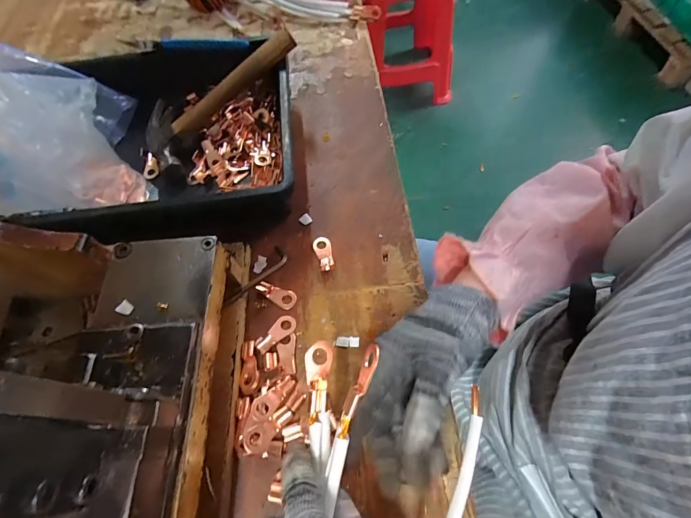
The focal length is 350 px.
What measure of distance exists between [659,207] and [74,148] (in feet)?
1.852

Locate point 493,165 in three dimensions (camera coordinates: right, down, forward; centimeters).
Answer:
(70.0, -44.1, 168.3)

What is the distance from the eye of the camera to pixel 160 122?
1.413ft

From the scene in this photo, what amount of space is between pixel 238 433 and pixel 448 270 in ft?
0.767

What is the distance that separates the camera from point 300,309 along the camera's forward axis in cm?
34.7

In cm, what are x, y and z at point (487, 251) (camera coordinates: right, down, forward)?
(11.1, -0.6, 27.7)

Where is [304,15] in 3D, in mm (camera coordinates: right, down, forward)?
(-65, -385, 560)

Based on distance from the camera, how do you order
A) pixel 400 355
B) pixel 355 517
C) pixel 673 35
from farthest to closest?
pixel 673 35, pixel 400 355, pixel 355 517

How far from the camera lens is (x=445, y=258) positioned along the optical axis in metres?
0.318

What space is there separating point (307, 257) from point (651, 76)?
55.56 inches

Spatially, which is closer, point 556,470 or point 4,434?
point 4,434

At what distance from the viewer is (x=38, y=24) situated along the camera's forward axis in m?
0.592

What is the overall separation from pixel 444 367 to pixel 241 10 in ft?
2.168

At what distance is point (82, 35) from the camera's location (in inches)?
22.87

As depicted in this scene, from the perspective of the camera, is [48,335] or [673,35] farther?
[673,35]

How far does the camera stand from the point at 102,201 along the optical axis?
0.398 meters

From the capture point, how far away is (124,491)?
0.176 meters

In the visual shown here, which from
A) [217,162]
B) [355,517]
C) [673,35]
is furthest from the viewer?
[673,35]

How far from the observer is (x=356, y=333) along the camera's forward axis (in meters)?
0.332

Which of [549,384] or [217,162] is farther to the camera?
[217,162]

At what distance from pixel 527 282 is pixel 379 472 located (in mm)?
178

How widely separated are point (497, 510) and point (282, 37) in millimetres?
555

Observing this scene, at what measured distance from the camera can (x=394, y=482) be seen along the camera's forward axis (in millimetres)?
233
